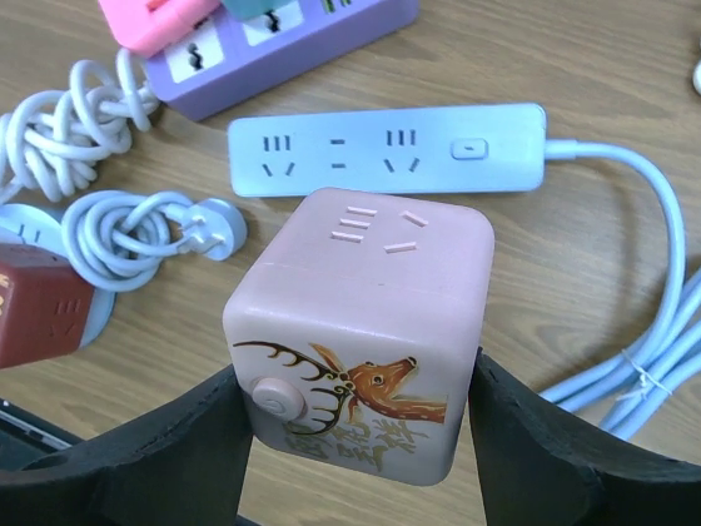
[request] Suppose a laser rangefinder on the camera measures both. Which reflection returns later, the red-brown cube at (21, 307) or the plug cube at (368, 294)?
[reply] the red-brown cube
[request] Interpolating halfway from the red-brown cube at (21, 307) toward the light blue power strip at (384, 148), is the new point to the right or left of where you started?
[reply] right
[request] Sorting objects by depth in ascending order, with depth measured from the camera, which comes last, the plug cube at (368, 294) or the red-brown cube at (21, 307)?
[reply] the red-brown cube
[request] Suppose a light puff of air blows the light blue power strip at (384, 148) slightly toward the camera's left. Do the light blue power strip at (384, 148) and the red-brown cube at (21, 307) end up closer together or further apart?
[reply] closer together
